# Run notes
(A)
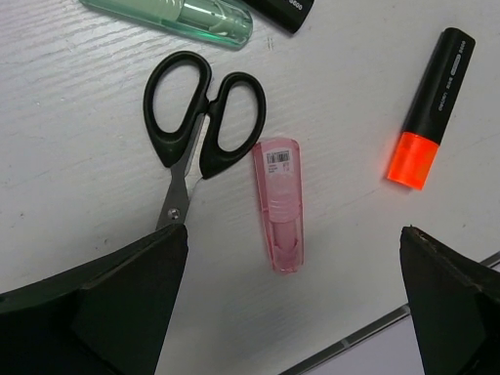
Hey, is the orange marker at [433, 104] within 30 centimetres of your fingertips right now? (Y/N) Y.
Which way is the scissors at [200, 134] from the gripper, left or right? left
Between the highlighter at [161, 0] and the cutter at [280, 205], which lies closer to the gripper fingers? cutter
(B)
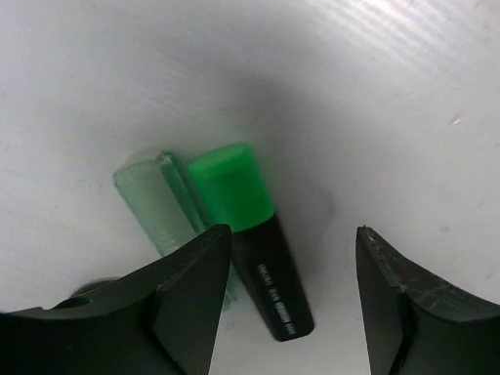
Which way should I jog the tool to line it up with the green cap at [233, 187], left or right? left
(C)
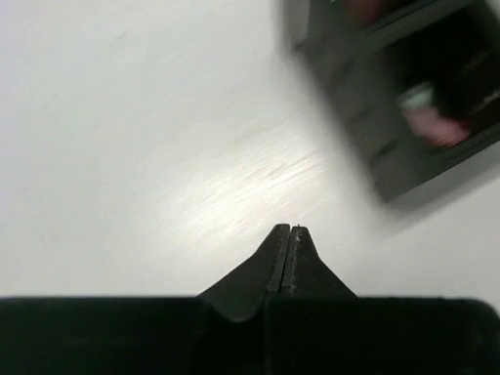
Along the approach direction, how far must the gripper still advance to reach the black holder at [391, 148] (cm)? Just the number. 12.4
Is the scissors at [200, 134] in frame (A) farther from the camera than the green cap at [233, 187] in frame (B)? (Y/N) Y.
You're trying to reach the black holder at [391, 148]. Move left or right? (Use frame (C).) right
